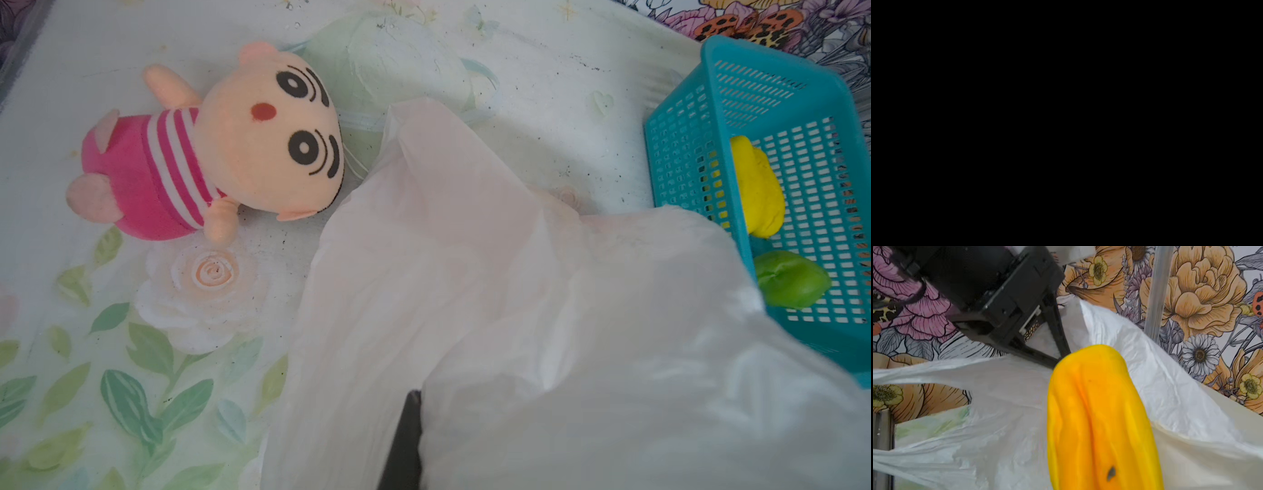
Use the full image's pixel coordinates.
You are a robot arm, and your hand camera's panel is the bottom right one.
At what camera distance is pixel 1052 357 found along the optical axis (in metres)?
0.230

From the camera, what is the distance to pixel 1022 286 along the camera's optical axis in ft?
0.623

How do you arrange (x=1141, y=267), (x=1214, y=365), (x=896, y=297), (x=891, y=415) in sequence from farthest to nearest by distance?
(x=1141, y=267) → (x=1214, y=365) → (x=891, y=415) → (x=896, y=297)

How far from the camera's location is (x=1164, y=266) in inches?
27.50

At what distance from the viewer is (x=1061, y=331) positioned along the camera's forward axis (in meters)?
0.221

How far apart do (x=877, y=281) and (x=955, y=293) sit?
0.358 metres

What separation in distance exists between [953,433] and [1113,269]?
0.574m

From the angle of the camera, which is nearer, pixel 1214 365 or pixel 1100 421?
pixel 1100 421

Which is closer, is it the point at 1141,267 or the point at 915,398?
the point at 915,398

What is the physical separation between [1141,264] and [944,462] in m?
0.669

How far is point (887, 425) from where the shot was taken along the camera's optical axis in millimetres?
505

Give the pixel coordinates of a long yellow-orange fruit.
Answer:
(1100, 444)

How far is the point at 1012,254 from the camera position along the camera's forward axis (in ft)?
0.655

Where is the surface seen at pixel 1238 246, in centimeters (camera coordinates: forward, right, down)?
(51.8, 40.2, -26.9)

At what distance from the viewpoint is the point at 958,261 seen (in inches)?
7.25

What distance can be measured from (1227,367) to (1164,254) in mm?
358

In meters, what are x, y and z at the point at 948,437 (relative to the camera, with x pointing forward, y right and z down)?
(0.212, -0.094, 0.054)

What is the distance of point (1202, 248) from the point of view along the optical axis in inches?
23.61
